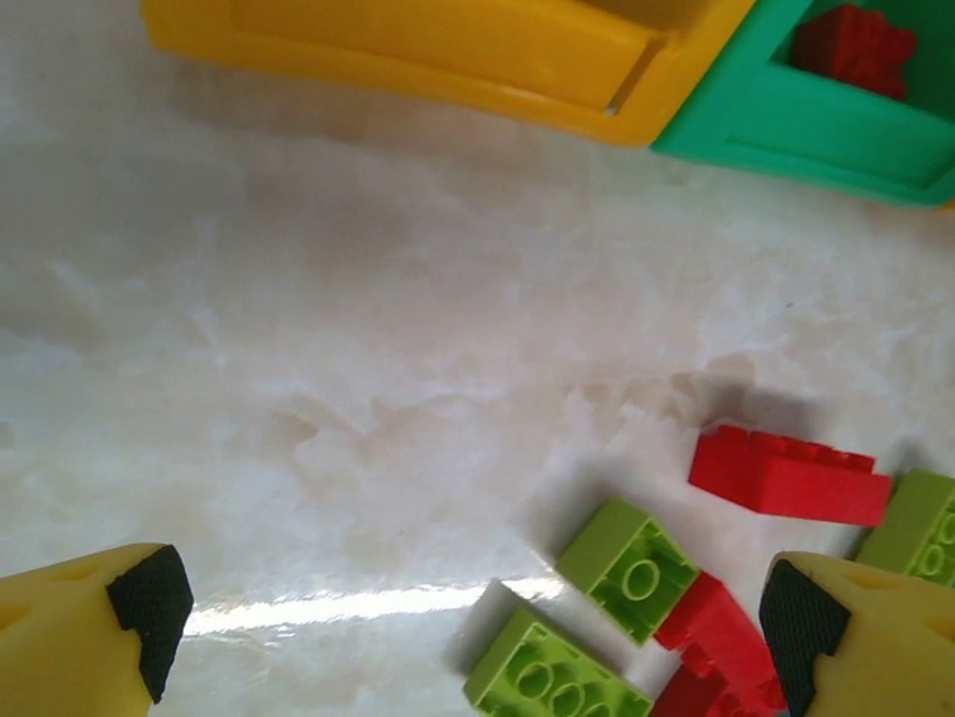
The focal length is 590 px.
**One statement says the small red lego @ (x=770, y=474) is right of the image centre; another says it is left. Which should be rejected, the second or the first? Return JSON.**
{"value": "the second"}

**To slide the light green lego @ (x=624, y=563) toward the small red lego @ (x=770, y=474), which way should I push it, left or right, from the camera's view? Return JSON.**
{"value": "right"}

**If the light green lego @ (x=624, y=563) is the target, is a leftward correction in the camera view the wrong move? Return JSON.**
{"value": "yes"}

